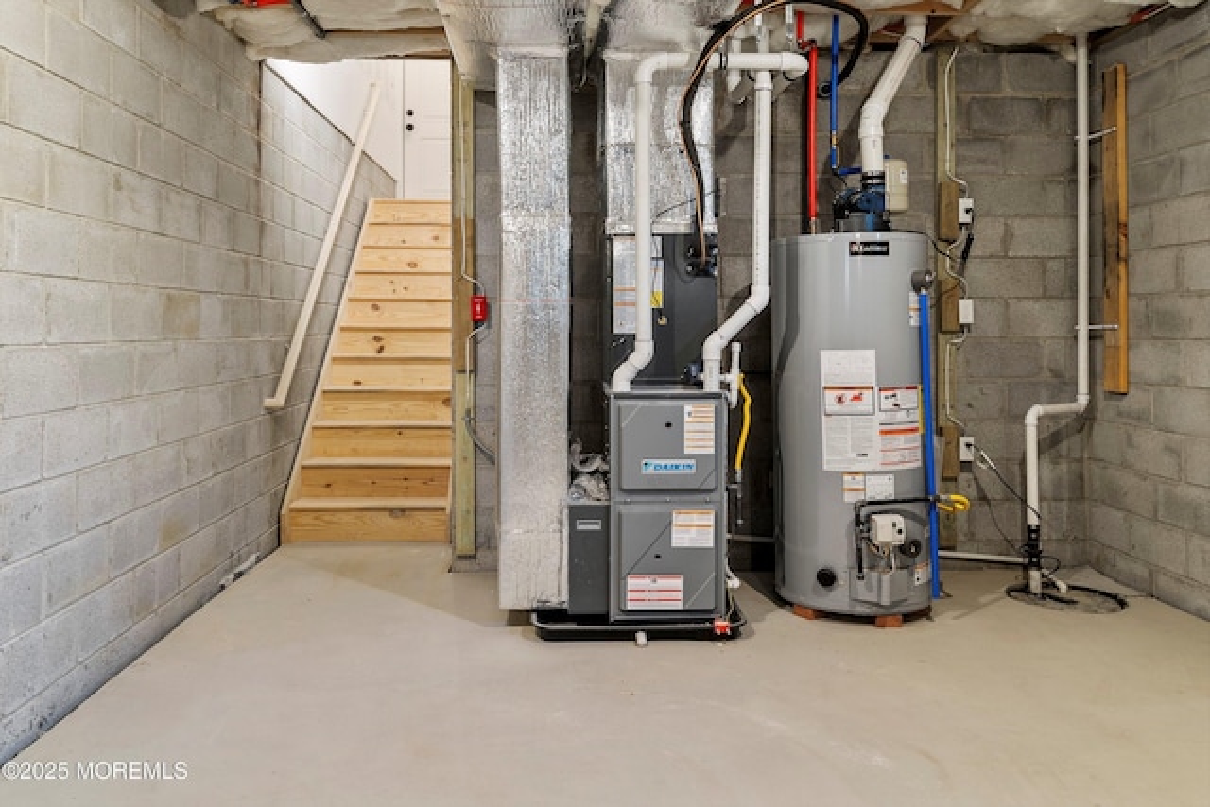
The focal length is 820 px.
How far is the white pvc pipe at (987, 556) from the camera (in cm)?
345.9
